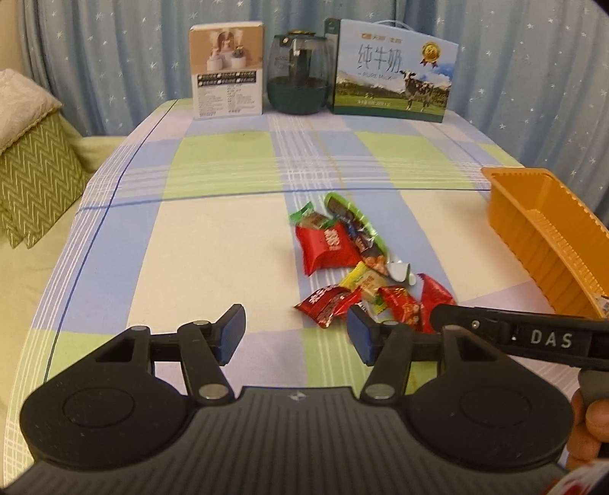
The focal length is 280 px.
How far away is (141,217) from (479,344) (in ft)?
1.08

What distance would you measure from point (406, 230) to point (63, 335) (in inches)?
14.27

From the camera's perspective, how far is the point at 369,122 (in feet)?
1.68

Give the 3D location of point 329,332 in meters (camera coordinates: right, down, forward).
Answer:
(0.025, 0.070, 0.211)

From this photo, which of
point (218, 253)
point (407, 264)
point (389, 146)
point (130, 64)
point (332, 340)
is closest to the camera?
point (332, 340)

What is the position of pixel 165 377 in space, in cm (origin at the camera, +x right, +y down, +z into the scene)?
(-9.4, 9.7, 17.1)

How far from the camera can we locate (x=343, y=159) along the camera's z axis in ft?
1.29

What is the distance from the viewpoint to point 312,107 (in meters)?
0.51

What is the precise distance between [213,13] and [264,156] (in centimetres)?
63.6

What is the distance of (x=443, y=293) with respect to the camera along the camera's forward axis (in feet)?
0.63

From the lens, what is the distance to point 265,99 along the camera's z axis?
1.866 feet

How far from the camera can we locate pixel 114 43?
697mm

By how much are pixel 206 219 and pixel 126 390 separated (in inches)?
9.97

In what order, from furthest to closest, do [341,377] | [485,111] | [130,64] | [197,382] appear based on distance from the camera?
[130,64] → [485,111] → [341,377] → [197,382]

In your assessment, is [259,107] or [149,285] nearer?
[149,285]

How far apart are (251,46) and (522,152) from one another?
912 mm

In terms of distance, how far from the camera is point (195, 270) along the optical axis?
0.25 m

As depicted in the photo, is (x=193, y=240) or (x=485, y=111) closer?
(x=193, y=240)

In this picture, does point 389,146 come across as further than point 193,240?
Yes

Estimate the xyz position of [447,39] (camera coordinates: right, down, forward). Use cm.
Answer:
(41.2, -55.7, 55.3)

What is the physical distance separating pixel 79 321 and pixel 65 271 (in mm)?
75

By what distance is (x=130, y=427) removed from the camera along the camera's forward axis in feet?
0.14

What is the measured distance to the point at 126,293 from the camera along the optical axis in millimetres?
220
